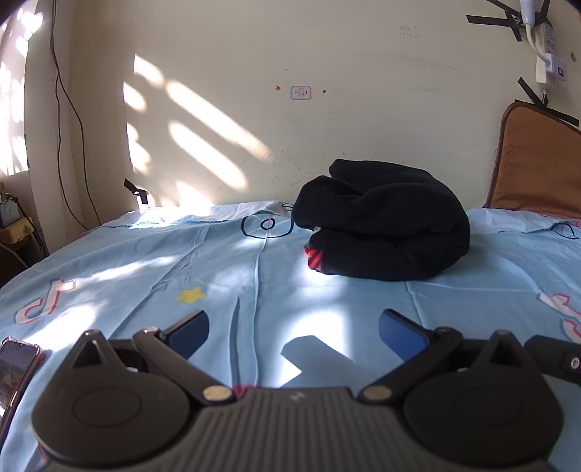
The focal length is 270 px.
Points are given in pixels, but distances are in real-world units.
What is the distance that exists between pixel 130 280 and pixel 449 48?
0.599m

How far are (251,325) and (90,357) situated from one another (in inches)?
5.87

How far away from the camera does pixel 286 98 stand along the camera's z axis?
0.407 m

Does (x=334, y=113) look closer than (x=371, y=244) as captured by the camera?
No

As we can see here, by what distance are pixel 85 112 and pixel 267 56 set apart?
1.547 feet

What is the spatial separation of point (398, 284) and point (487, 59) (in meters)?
0.456

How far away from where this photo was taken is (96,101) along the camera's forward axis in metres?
0.436

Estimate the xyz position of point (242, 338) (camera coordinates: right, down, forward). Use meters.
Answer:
(-0.043, 0.068, 0.198)

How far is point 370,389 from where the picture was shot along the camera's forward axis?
6.1 centimetres

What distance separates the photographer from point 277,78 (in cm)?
39.2

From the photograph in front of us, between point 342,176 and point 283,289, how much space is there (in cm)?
16.5

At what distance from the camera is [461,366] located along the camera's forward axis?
0.081 m

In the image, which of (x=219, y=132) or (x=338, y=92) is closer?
(x=338, y=92)

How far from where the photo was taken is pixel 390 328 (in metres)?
0.128

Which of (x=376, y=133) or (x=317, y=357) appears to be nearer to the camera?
(x=317, y=357)

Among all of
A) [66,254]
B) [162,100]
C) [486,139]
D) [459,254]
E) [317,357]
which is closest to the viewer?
[317,357]

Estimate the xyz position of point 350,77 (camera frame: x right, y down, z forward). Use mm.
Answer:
(86, -284, 377)

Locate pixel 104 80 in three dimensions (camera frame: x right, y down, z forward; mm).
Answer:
(-445, -392, 411)

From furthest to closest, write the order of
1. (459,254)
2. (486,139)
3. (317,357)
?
(486,139) → (459,254) → (317,357)

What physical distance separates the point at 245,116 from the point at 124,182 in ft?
1.056

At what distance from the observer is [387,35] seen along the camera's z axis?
331 mm

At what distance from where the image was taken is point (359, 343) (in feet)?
0.629

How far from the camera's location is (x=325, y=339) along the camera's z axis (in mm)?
197
